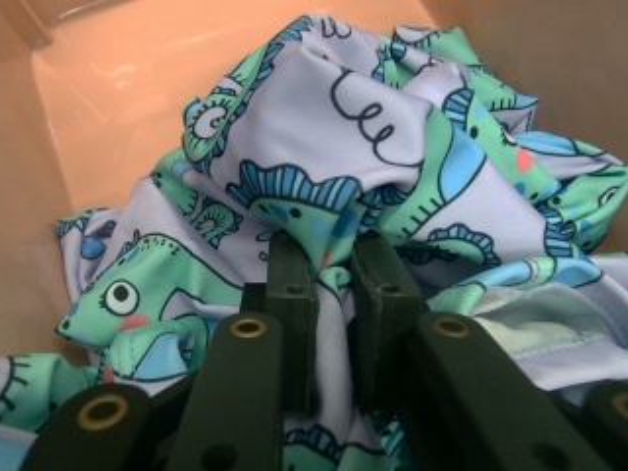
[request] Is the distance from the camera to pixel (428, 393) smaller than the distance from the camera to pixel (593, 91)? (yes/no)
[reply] yes
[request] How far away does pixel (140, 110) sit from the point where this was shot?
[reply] around 176 millimeters
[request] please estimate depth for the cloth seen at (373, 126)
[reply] around 80 millimeters
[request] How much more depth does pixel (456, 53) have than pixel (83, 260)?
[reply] around 51 millimeters
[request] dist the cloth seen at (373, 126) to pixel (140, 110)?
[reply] around 132 millimeters
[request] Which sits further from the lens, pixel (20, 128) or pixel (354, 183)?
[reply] pixel (20, 128)
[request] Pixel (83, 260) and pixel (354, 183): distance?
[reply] around 88 millimeters
